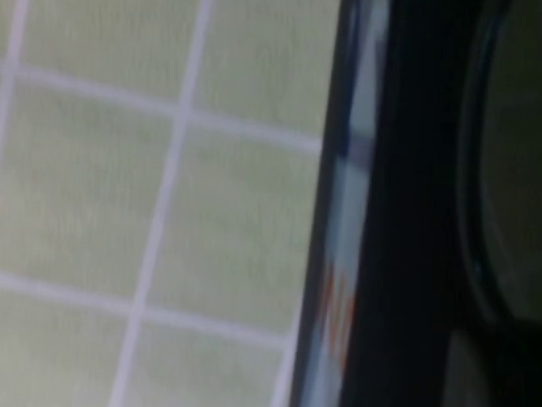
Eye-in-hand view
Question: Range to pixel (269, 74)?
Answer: The depth is 19.7 cm.

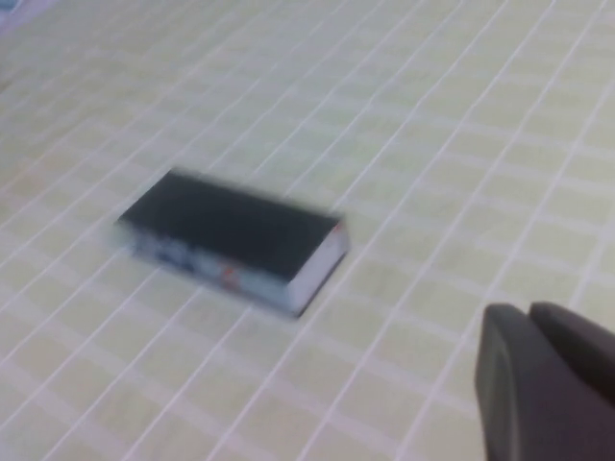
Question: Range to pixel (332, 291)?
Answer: The depth is 43.9 cm.

